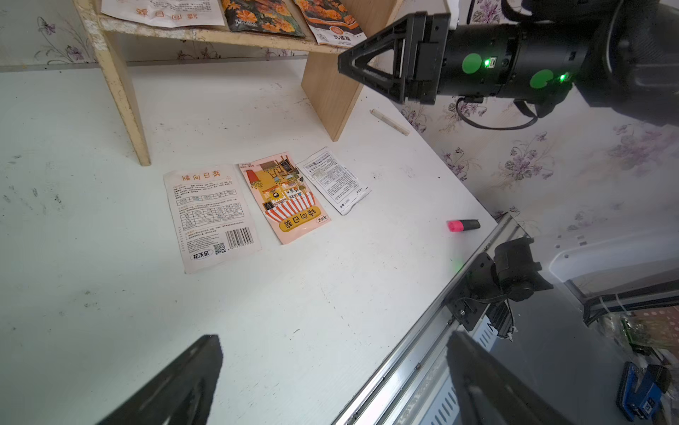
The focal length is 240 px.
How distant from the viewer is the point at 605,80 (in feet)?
0.586

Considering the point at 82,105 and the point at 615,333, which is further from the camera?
the point at 615,333

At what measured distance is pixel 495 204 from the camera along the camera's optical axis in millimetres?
747

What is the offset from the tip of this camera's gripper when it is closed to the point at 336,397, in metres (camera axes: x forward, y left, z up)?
(0.241, -0.002, -0.198)

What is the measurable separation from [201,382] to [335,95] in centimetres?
55.6

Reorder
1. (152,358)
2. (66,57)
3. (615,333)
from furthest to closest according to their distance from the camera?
(615,333) → (66,57) → (152,358)

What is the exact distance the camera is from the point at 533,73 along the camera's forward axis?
0.194 m

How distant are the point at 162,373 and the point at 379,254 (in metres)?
0.433

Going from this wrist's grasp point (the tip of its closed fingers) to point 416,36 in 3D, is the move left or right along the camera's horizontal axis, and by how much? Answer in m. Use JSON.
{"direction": "right", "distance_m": 0.067}

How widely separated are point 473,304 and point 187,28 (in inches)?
24.51

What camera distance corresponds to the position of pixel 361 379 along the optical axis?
358 mm

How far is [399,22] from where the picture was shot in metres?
0.207

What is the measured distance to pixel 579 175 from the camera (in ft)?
1.948

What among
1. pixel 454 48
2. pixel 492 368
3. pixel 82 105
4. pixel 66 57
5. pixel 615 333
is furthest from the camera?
pixel 615 333

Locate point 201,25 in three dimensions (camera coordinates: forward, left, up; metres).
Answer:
(0.267, 0.150, 0.193)

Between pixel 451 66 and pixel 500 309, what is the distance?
51.0cm

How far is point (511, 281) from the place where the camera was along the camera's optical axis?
1.398 ft

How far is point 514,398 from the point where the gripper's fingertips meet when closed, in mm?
57

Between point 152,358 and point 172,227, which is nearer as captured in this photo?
point 152,358

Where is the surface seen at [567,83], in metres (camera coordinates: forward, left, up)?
(0.191, -0.187, 0.095)

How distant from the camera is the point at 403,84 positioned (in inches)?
8.70

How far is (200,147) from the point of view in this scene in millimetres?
449

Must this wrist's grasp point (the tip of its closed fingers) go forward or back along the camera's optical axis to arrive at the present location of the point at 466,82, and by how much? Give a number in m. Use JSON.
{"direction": "forward", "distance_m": 0.118}

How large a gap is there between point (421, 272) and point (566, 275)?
223 millimetres

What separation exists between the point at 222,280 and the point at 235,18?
1.088 feet

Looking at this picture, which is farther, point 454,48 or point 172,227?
point 172,227

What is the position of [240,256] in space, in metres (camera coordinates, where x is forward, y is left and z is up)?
(0.380, 0.151, -0.070)
